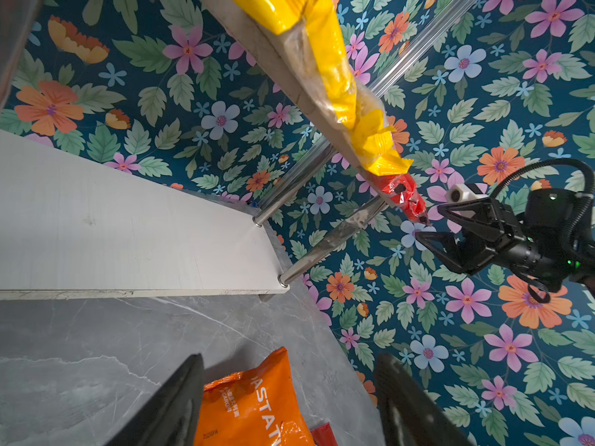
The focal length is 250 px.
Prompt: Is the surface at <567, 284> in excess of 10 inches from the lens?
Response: yes

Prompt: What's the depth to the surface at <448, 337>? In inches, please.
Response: 26.4 inches

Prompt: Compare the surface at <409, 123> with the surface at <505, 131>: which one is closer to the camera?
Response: the surface at <505, 131>

